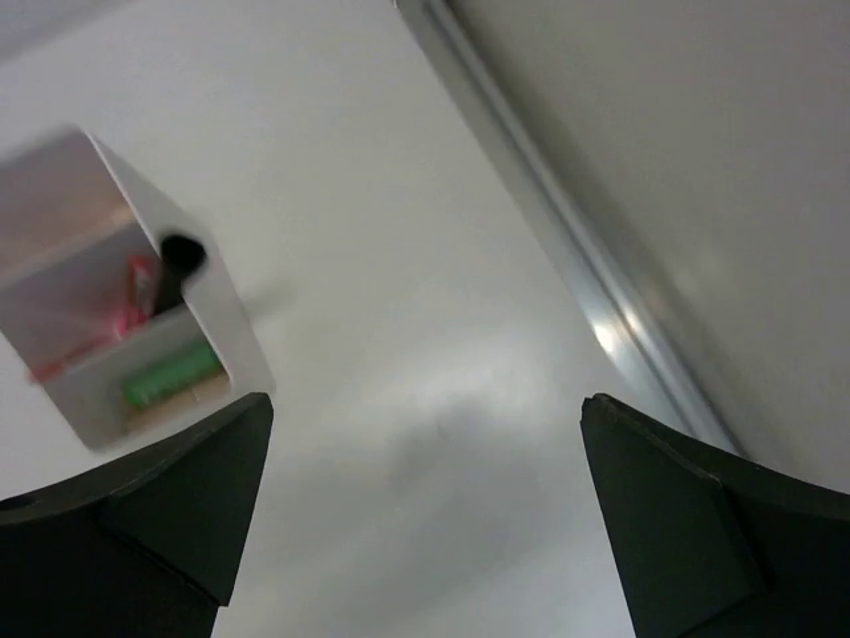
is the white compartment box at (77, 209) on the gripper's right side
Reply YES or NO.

NO.

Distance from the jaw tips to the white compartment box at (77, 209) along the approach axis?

17.4 cm.

